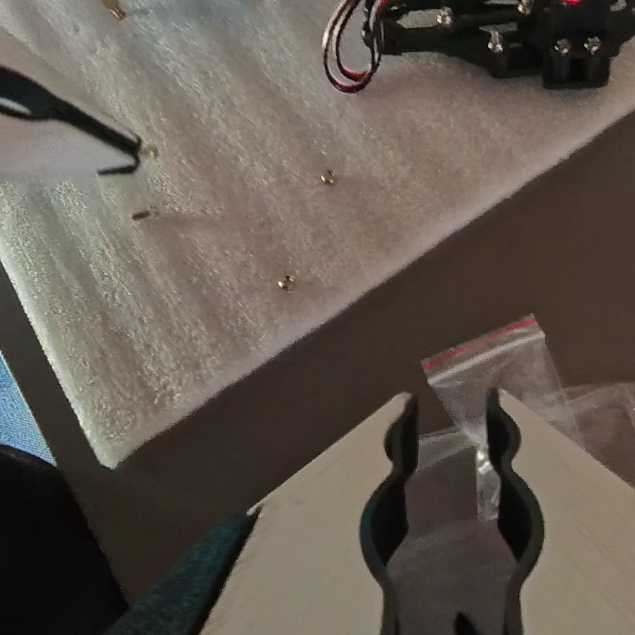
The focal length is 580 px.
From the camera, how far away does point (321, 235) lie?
0.241 m

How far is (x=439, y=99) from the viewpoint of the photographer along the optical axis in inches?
9.88

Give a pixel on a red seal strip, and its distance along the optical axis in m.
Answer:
(484, 344), 0.184 m

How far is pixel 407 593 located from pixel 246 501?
0.218ft

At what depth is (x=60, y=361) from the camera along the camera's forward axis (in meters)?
0.257

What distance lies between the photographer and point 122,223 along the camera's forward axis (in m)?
0.278

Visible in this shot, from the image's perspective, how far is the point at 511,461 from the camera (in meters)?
0.097

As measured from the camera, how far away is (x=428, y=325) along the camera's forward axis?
211 mm

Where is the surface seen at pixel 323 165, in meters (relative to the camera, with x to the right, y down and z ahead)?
(0.007, -0.056, 0.256)

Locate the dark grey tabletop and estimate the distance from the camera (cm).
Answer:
(628, 230), 19.9 cm

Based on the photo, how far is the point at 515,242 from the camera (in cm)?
21.4

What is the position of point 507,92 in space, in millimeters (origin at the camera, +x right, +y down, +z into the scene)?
(78, -85, 241)

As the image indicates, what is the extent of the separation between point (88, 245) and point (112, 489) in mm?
104

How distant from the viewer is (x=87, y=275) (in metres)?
0.272
